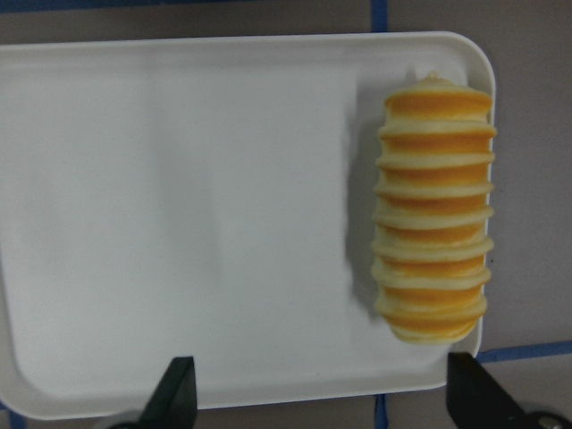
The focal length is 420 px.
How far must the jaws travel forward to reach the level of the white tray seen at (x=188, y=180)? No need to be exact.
Approximately 9 centimetres

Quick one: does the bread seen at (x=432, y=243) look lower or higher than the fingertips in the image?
Higher

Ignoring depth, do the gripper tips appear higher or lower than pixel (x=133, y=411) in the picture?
Higher

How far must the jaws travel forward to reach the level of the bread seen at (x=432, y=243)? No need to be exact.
Approximately 6 centimetres

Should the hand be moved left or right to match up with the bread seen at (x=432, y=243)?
Right

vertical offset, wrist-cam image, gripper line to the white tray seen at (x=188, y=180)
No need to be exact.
7 centimetres up

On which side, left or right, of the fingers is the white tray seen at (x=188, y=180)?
Left

